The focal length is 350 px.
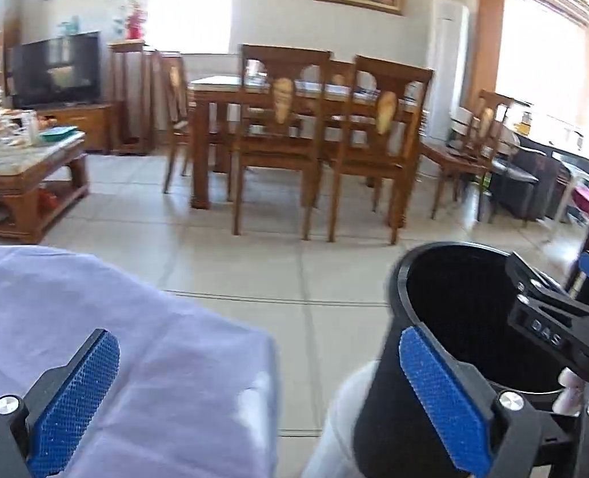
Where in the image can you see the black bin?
[456,354]

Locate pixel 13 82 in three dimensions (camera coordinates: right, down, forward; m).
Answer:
(-2.993, -1.715, 2.635)

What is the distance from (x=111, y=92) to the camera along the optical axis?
2898 mm

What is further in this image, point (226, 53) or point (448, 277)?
point (226, 53)

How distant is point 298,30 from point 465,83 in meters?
1.816

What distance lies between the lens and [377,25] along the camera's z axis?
3.074 m

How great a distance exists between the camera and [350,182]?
112.52 inches

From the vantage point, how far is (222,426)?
199 millimetres

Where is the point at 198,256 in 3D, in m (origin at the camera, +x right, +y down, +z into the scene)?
(-0.469, 0.085, 1.686)

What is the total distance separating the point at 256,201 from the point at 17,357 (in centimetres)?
214.1

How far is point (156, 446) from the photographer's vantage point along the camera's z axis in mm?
178

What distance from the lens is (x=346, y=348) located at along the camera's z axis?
126.3cm

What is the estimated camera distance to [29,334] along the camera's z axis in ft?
0.757

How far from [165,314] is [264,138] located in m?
1.642

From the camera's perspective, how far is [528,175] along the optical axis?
239.6 cm

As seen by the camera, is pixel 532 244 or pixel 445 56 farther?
pixel 445 56

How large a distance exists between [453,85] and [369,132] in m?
1.893

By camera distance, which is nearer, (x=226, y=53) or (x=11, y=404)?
(x=11, y=404)
